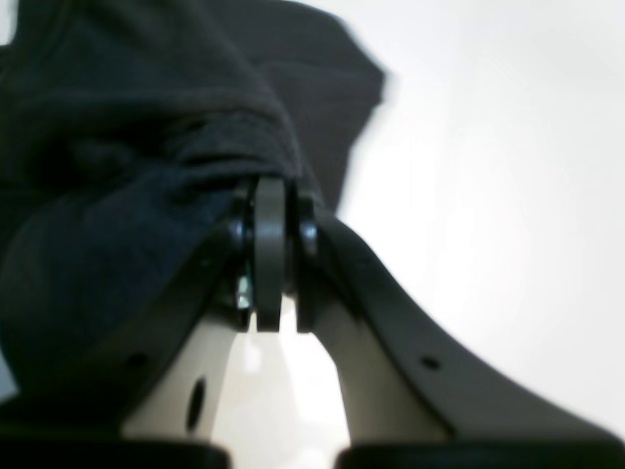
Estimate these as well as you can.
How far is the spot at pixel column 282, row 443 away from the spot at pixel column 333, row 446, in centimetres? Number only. 3.1
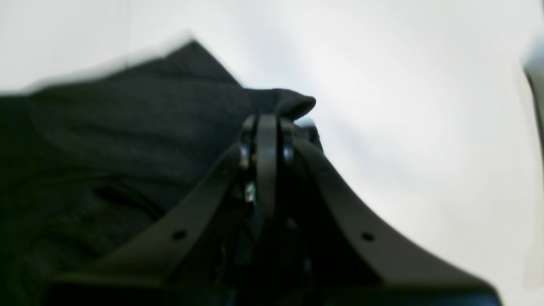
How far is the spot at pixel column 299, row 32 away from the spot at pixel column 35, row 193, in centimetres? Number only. 23.3
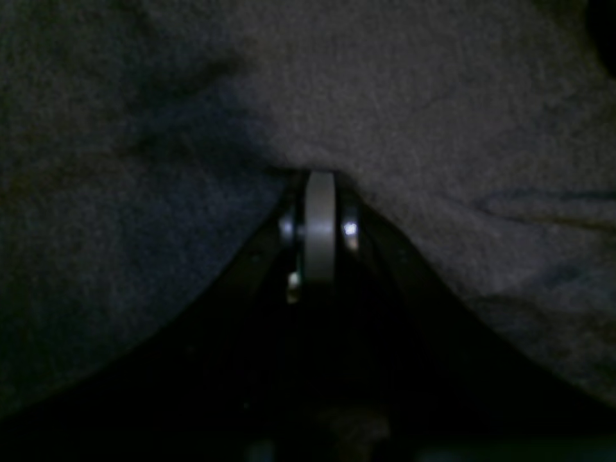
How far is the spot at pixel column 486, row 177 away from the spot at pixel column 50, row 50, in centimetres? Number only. 14.0
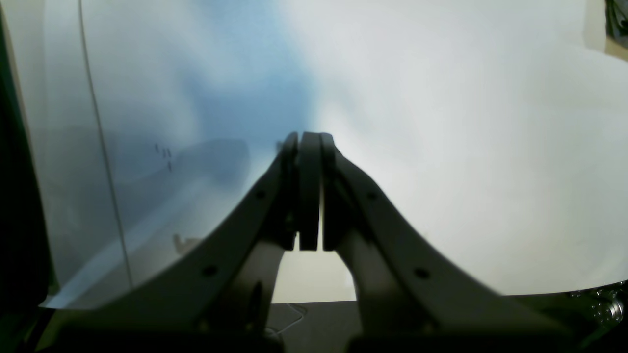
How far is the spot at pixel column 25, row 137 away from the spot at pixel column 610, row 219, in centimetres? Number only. 42.6
